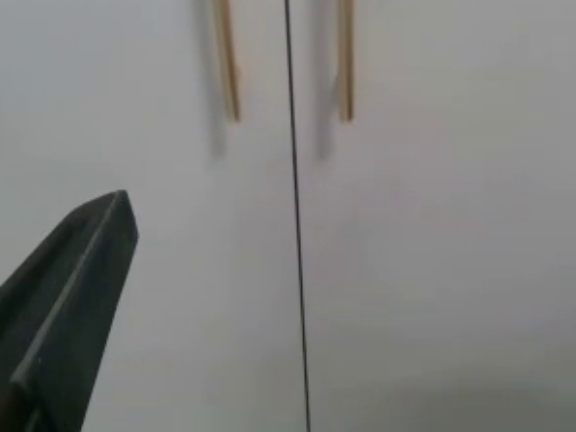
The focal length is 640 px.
nearer the camera? the point at (563, 413) or the white cabinet doors at (282, 171)
white cabinet doors at (282, 171)
What's the distance between the white cabinet doors at (282, 171) and the point at (268, 212) in inches?
1.5
How far from the camera would you say the point at (33, 144) is in inches?
18.5
From this vantage point, how far off is the point at (12, 33) in inches?
16.7
